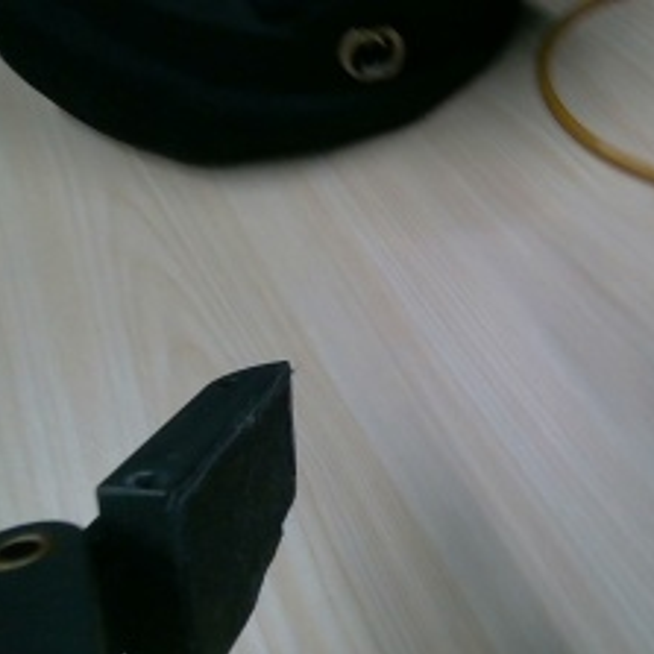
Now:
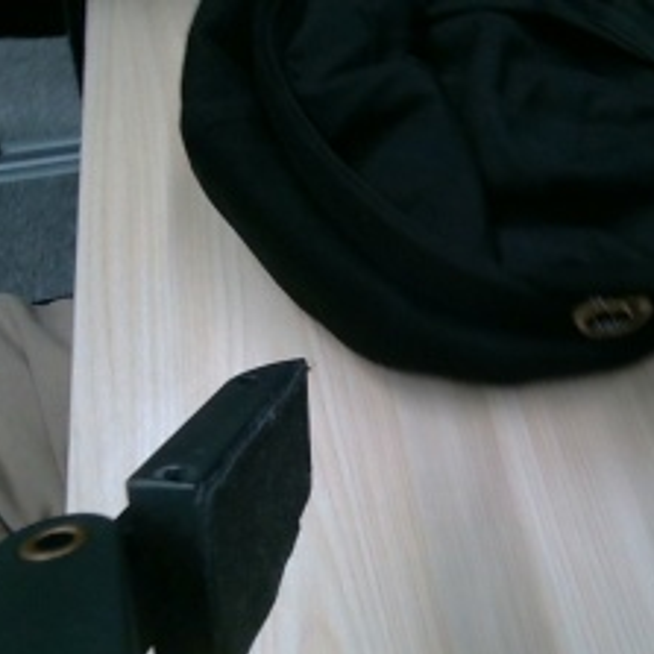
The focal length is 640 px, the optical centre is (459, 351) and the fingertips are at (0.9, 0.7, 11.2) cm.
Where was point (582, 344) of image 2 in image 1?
[361, 91]
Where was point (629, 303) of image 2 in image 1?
[380, 35]
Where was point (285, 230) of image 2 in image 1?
[84, 60]
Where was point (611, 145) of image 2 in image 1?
out of view
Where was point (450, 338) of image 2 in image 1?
[249, 112]
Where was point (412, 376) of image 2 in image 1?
[232, 168]
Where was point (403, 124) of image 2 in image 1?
out of view
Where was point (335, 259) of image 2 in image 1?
[133, 70]
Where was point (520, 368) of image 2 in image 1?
[317, 128]
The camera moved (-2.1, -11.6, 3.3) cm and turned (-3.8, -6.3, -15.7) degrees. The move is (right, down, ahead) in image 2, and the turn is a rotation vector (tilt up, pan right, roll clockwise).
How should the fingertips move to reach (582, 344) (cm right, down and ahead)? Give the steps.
In image 1: (361, 91)
Lens distortion: small
With the camera's turn undone = (361, 91) rotated by (3.8, 6.3, 15.7) degrees = (511, 34)
Shift in y = 34 − 344 = -310 px
Pixels from centre = 34 − 351 = -317 px
Depth = (focal length × move down − pixels from centre × move ahead) / shift = (640 × (-11.6) − (-317) × 3.3) / (-310) = (-7424 − (-1046.1)) / (-310) = -6377.9 / (-310) = 20.6 cm
Right of the camera = (x − centre x) × depth / focal length = (582 − 459) × 20.6 / 640 = 4.0 cm
Down from the camera = (y − centre y) × depth / focal length = (344 − 351) × 20.6 / 640 = -0.2 cm
From the fingertips = (right, down, depth) − fingertips = (4.0, -0.2, 20.6) − (0.9, 0.7, 11.2) = (3.1, -0.9, 9.4) cm
Between the fingers? no
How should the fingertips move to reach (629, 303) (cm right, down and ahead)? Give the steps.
In image 1: (380, 35)
Lens distortion: small
With the camera's turn undone = (380, 35) rotated by (3.8, 6.3, 15.7) degrees = (546, -20)
Shift in y = -20 − 303 = -323 px
Pixels from centre = -20 − 351 = -371 px
Depth = (focal length × move down − pixels from centre × move ahead) / shift = (640 × (-11.6) − (-371) × 3.3) / (-323) = (-7424 − (-1224.3)) / (-323) = -6199.7 / (-323) = 19.2 cm
Right of the camera = (x − centre x) × depth / focal length = (629 − 459) × 19.2 / 640 = 5.1 cm
Down from the camera = (y − centre y) × depth / focal length = (303 − 351) × 19.2 / 640 = -1.4 cm
From the fingertips = (right, down, depth) − fingertips = (5.1, -1.4, 19.2) − (0.9, 0.7, 11.2) = (4.2, -2.1, 8.0) cm
Between the fingers? no
